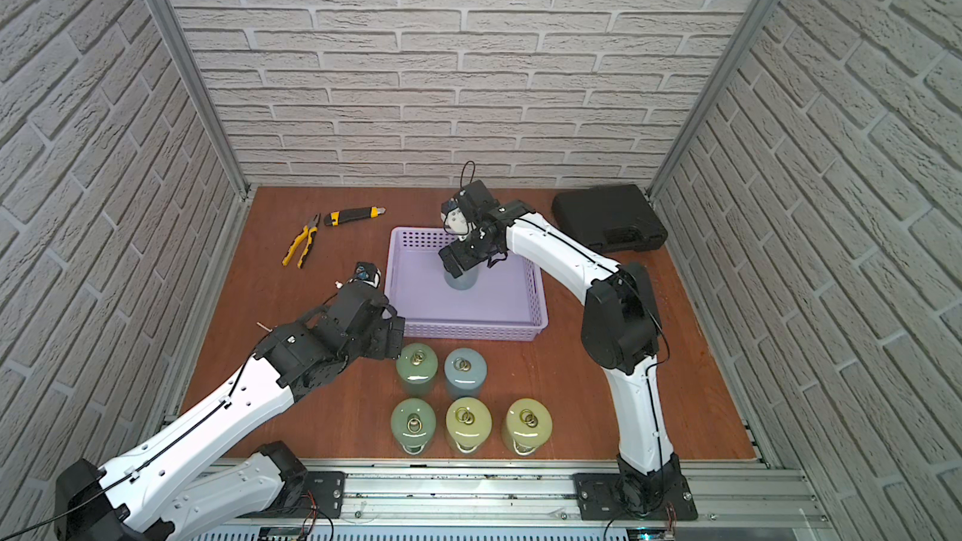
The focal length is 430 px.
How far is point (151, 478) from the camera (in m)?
0.409
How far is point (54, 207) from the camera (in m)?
0.630
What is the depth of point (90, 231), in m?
0.701
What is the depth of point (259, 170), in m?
1.221
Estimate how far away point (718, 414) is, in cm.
85.6
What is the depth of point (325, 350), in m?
0.528
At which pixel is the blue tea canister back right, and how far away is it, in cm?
(465, 368), 80.9 cm
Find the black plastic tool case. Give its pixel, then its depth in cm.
(618, 218), 110.0 cm
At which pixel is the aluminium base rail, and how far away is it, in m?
(414, 508), 0.747 m
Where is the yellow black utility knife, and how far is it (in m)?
(331, 219), 1.139 m
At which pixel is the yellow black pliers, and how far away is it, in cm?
(308, 233), 110.6 cm
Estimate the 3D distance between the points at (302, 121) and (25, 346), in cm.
70.5
